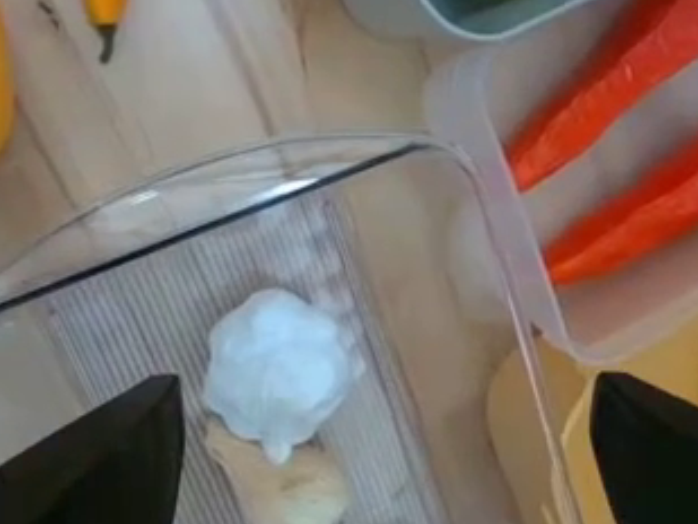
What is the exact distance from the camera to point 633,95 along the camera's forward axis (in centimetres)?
30.5

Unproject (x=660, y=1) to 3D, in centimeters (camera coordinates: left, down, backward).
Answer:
(-12.5, -10.5, -30.2)

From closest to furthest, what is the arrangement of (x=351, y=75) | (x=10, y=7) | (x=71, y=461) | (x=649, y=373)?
1. (x=71, y=461)
2. (x=10, y=7)
3. (x=351, y=75)
4. (x=649, y=373)

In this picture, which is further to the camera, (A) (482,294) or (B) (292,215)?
(A) (482,294)

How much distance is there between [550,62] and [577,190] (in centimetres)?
5.7

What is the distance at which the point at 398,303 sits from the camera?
31.5 centimetres

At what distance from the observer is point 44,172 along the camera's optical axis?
263mm

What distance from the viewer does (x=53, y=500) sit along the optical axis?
2.61 inches

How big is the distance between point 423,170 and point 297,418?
0.116 metres

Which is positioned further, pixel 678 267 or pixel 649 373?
pixel 649 373

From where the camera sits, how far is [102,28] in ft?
0.843

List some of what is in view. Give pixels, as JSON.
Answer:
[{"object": "clear basket", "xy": [41, 326]}]

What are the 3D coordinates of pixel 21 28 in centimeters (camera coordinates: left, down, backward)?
(11.4, -8.1, -25.3)

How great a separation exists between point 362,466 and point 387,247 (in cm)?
9.8

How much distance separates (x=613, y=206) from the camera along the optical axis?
32.4 cm

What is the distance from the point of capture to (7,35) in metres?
0.252

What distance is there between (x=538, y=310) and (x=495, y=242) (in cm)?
3.0

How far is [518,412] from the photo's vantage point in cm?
30.1
